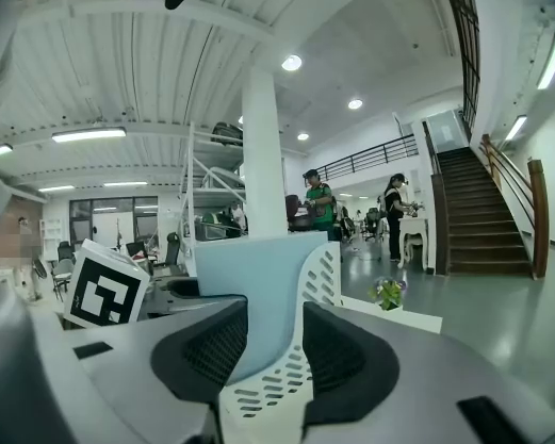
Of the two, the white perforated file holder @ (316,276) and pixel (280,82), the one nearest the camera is the white perforated file holder @ (316,276).
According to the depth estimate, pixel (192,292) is 0.19 meters from the camera.
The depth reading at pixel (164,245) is 4.59 meters.
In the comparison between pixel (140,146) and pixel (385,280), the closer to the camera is pixel (385,280).
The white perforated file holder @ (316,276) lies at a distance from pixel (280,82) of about 5.91 meters.
